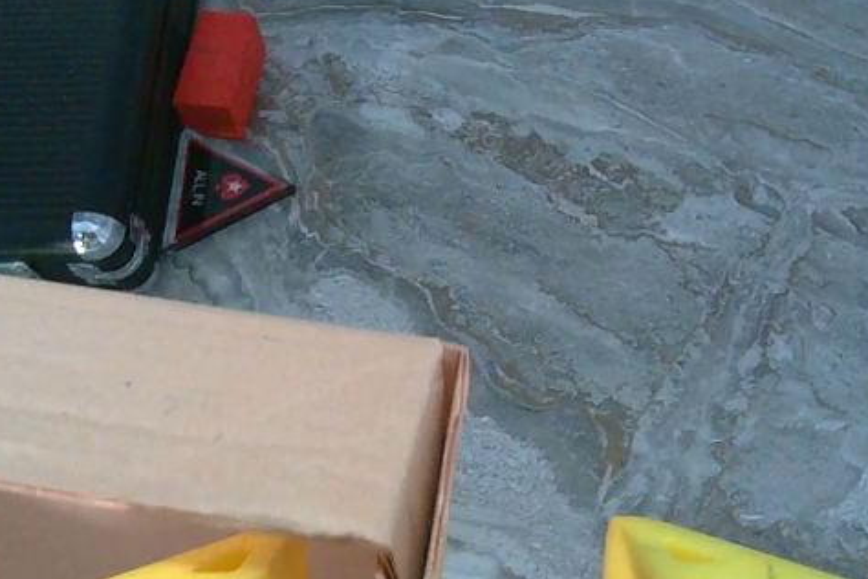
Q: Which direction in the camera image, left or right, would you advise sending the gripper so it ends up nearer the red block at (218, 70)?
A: left
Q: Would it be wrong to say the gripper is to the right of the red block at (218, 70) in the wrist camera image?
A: no
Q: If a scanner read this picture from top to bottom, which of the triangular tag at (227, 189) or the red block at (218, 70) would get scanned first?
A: the red block
